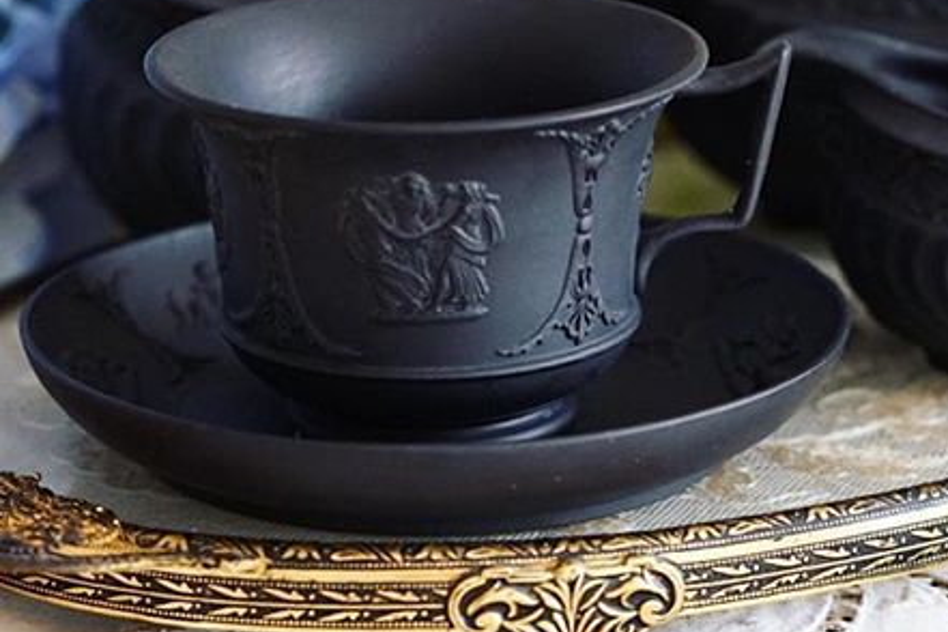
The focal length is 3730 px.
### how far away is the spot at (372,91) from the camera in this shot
63.9cm

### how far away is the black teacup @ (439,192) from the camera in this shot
58.9cm

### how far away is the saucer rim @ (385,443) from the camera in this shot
59.8cm

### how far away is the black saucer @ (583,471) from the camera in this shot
59.3cm

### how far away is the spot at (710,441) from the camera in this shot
60.4cm

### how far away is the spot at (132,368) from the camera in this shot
64.8cm

